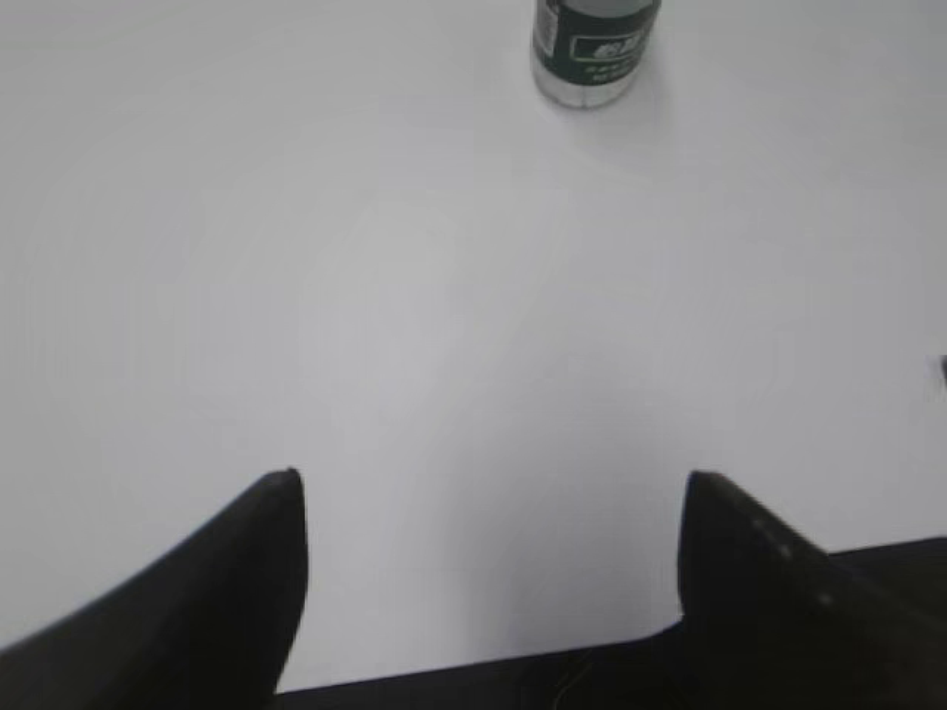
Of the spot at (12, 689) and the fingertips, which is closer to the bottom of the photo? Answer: the spot at (12, 689)
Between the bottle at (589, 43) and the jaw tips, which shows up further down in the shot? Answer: the jaw tips
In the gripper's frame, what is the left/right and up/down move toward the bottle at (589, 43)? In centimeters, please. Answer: right by 4.9 / up by 7.8
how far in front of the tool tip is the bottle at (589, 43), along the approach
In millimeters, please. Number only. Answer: 261
